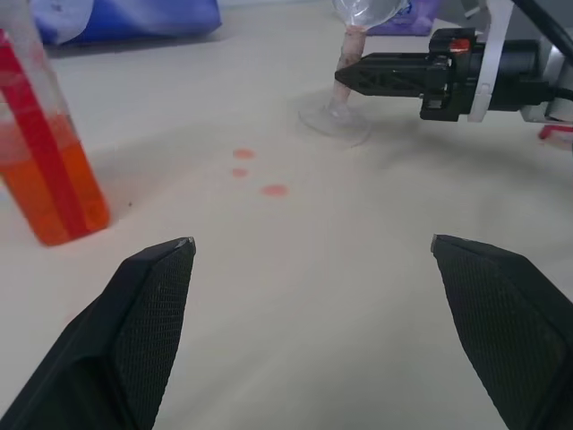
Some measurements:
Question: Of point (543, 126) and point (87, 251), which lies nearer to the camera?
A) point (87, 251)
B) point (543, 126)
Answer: A)

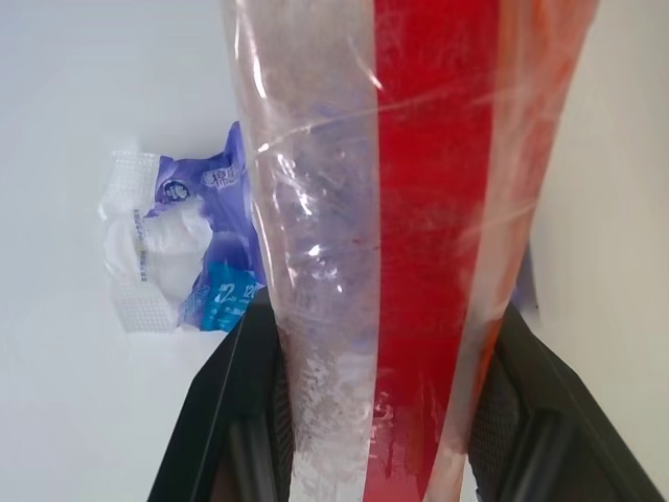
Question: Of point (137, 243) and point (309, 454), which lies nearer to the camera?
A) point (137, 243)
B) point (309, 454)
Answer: B)

